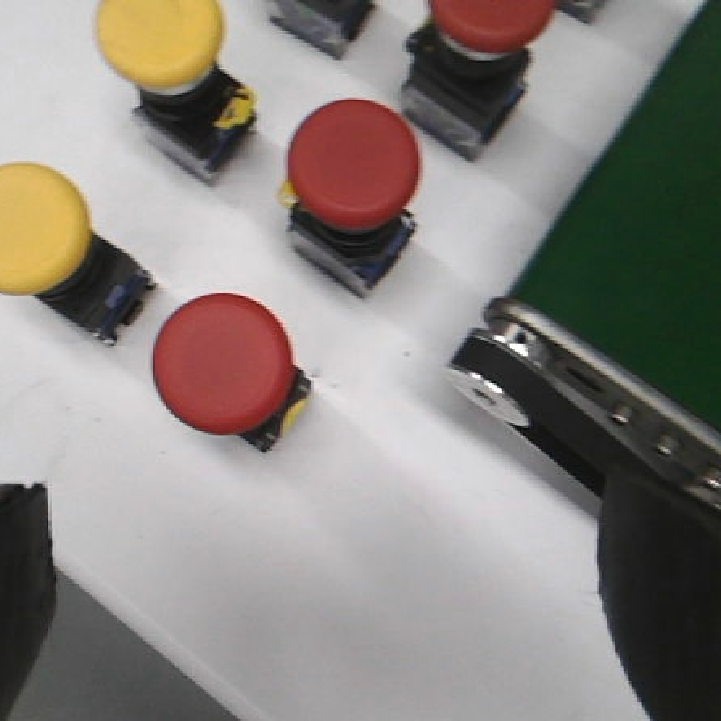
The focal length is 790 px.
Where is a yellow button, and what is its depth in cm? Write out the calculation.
Position in the image: (21, 221)
Edge pixels: (21, 163), (21, 293)
Size in the image = 293 - 163 = 130 px
Real size ≈ 3.7 cm
Distance = focal length * real size / size in the image = 790 * 3.7 / 130 = 22.5 cm
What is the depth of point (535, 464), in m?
0.28
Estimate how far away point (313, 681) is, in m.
0.26
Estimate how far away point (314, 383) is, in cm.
28.3
